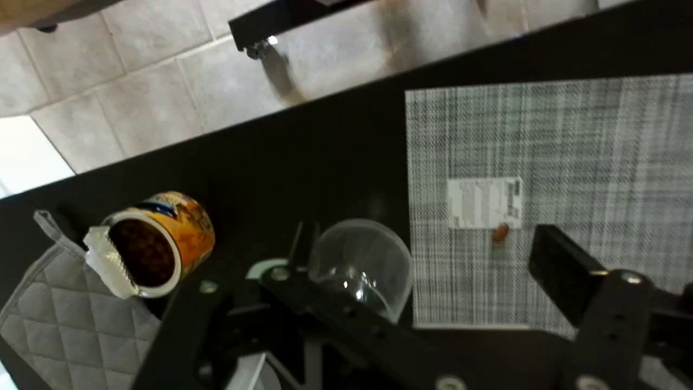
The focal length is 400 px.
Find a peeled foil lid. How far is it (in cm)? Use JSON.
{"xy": [104, 260], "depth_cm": 36.8}
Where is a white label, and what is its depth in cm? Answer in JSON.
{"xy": [484, 199], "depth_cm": 34.6}
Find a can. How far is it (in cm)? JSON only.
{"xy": [155, 239], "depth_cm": 38.9}
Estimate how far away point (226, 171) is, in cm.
39.3
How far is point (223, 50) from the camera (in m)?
1.206
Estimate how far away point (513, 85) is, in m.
0.311
